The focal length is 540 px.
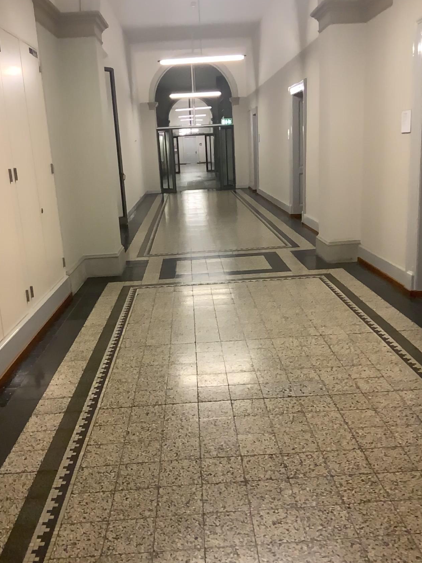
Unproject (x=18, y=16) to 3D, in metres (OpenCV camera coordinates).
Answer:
(-1.67, -2.30, 4.57)

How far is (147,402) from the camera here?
3260 millimetres

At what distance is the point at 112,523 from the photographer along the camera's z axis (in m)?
2.24

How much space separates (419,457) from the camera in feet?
8.46

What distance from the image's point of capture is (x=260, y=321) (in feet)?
14.9

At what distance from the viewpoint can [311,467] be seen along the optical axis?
2.54 metres

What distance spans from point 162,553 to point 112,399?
1359mm

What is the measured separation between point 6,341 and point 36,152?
78.4 inches

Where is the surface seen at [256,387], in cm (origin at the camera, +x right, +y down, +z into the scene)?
(28, 67, 340)

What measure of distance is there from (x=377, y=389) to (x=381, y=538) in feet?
4.19

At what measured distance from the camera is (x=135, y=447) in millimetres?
2790

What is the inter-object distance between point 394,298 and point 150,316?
7.39ft

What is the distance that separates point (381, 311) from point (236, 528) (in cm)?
293

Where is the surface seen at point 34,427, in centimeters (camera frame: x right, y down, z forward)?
(-99, 82, 301)

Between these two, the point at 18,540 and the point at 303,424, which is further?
the point at 303,424

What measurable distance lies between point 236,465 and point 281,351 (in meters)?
1.44

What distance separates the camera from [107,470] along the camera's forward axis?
261cm

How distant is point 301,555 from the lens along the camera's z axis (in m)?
2.03

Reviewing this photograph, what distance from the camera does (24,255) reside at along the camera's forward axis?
4385mm
